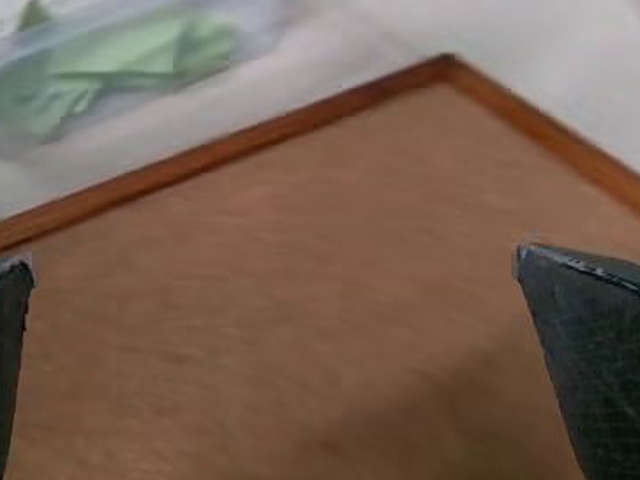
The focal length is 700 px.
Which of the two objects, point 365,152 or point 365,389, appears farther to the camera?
point 365,152

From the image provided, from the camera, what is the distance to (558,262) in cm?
9.8

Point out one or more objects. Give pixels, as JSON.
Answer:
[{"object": "clear box", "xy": [106, 27]}]

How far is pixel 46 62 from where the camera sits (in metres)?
0.386

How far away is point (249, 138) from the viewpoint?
0.331 m

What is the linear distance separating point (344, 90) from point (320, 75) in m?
0.021

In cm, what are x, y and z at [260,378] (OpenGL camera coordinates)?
(-2.0, -4.7, -23.6)

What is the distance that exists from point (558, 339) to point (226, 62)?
1.060 ft

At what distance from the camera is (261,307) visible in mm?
259

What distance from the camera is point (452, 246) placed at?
0.280m

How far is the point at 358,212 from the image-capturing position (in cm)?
29.6

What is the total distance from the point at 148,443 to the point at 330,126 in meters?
0.182

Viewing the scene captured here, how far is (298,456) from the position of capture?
21.5cm

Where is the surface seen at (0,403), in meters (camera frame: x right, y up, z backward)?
(-0.039, -0.020, -0.080)

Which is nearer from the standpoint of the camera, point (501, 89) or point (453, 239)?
point (453, 239)

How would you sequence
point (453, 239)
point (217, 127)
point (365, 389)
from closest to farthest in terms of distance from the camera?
point (365, 389) → point (453, 239) → point (217, 127)

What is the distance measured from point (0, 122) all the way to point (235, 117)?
0.130 metres

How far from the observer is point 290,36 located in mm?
412
